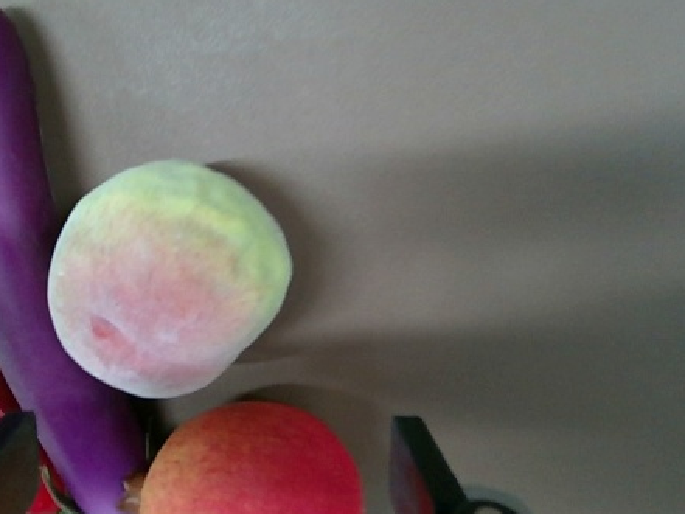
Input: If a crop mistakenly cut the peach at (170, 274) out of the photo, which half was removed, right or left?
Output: left
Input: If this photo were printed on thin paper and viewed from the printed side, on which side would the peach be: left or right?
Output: left
